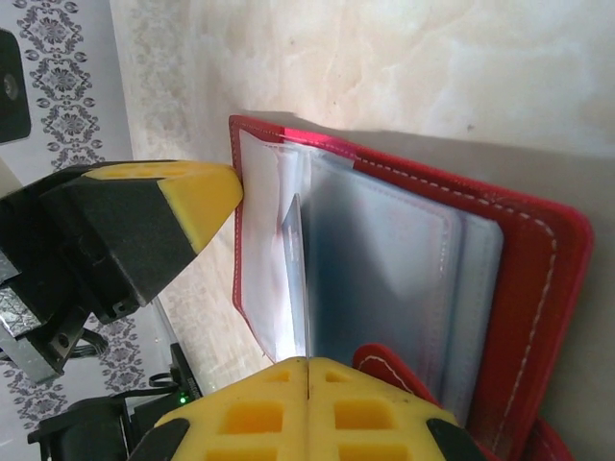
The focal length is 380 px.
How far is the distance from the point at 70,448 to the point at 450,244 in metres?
0.414

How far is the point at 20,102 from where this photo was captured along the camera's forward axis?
0.523 feet

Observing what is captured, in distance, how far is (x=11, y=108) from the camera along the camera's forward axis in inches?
6.00

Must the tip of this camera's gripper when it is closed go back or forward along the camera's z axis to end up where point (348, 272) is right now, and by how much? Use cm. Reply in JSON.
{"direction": "forward", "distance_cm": 1.9}

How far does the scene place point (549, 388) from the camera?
72mm

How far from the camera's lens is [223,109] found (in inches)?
7.69

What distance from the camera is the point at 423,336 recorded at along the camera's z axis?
0.088 meters

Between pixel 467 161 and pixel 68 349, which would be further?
pixel 68 349

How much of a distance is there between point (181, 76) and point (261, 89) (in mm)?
127

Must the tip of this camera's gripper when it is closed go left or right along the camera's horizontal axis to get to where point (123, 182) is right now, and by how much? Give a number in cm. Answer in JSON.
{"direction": "left", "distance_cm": 7.2}

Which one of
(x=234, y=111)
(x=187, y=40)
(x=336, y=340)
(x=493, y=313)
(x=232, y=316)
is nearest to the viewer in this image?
(x=493, y=313)

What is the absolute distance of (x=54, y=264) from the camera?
0.148 m

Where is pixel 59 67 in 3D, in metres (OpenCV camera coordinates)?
(-0.336, -0.226, 0.505)

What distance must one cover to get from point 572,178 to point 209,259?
0.242 metres

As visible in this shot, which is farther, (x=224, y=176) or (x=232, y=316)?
(x=232, y=316)

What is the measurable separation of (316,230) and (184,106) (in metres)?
0.181

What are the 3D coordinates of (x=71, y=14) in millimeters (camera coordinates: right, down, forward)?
(-311, -290, 493)

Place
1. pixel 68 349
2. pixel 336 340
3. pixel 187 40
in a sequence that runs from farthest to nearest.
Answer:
pixel 187 40, pixel 68 349, pixel 336 340

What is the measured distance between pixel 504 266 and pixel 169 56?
0.274m

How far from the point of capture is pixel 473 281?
76 millimetres

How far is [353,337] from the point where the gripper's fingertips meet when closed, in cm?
2.5

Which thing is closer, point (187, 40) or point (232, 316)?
point (187, 40)

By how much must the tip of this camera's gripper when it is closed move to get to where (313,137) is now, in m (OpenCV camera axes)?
(0.001, -0.067, 0.029)

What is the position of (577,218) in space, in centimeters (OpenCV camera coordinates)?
(4.4, -0.3, 6.0)

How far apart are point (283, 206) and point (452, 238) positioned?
0.254ft

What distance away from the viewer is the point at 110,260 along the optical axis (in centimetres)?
15.8

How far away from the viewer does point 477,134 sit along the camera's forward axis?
7.6 centimetres
